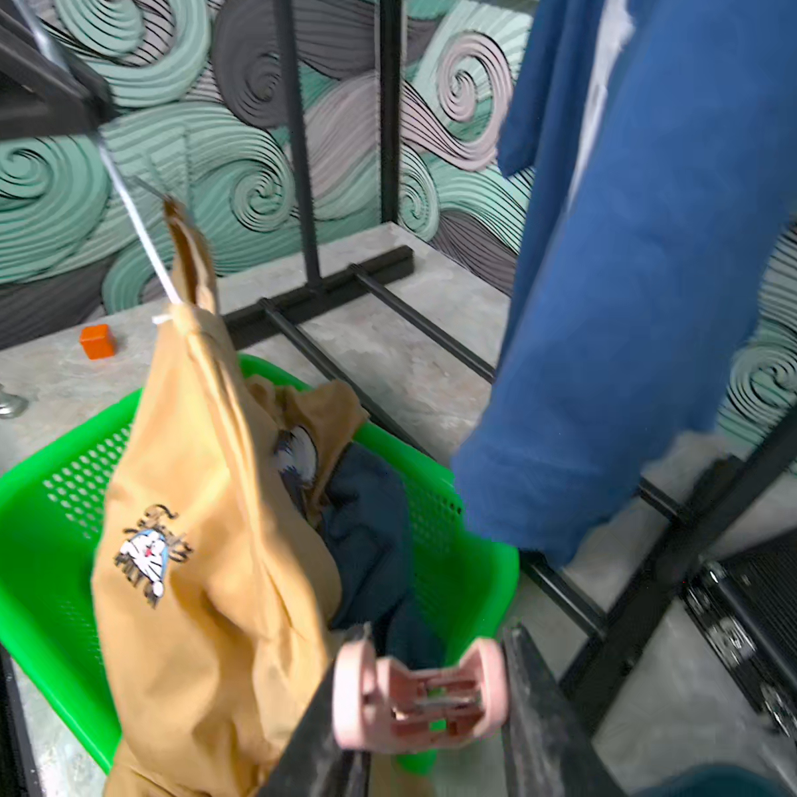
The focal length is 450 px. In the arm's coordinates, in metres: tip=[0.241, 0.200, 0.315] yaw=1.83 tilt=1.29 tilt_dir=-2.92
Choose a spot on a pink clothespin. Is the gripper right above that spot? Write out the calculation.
Pink clothespin: pixel (418, 696)
Where the gripper would land: below the picture
Gap right in the picture ≈ -0.004 m
Gap up in the picture ≈ -0.010 m (measured parallel to the ground, though from here the point appears above the landing spot)
Picture right, in the arm's axes = (cos(yaw), sin(yaw)) = (cos(1.83), sin(1.83)) = (-0.256, 0.967)
Picture up, in the arm's axes = (-sin(yaw), cos(yaw)) = (-0.967, -0.256)
Move = gap right × picture right + gap up × picture up = -0.004 × (-0.256, 0.967) + (-0.010) × (-0.967, -0.256) = (0.011, -0.001) m
Goal = tip + move = (0.241, 0.200) + (0.011, -0.001) = (0.252, 0.199) m
Length of the move = √(0.011² + (-0.001)²) = 0.011 m
Lined up (within 0.02 m)? 0.011 < 0.02, so yes
